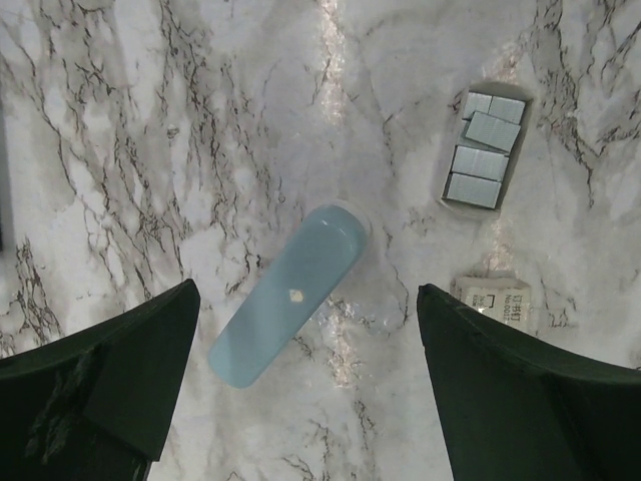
measured depth of the surface at (502, 416): 0.080 m
the counter located at (150, 130) depth estimate: 0.214 m
the surface at (166, 376) range from camera: 0.120 m
the surface at (382, 40) vs the surface at (197, 365) nearer camera: The surface at (382, 40)
closest to lens, the surface at (196, 354) or the surface at (495, 34): The surface at (495, 34)
sensor-to-surface at (199, 326) distance: 0.230 m
